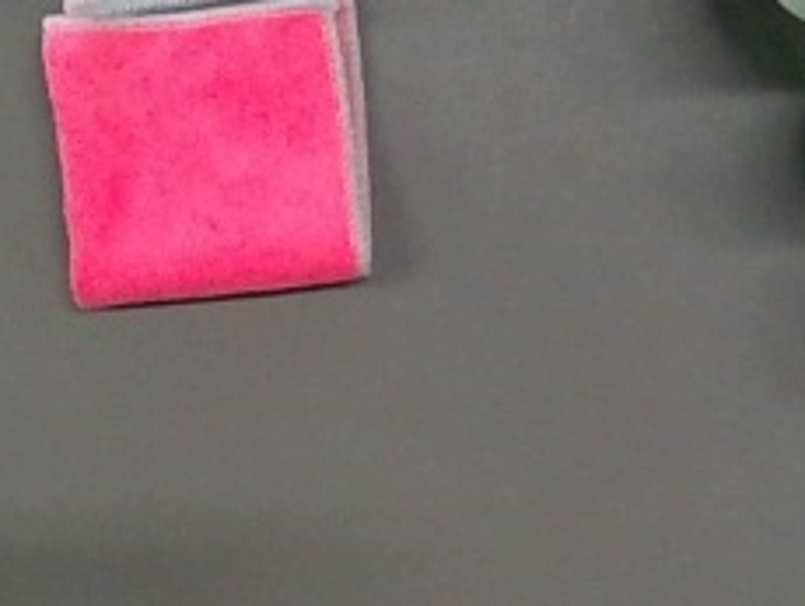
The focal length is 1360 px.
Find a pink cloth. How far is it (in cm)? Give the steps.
Position in the image: (211, 99)
Edge pixels: (61, 157), (360, 126)
Apparent size = sqrt((360 - 61)^2 + (157 - 126)^2) = 301 px
Actual size: about 11.9 cm
Depth = focal length * actual size / apparent size = 1360 * 11.9 / 301 = 53.8 cm
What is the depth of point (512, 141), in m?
0.548
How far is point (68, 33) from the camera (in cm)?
52.7
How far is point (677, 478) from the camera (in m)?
0.572
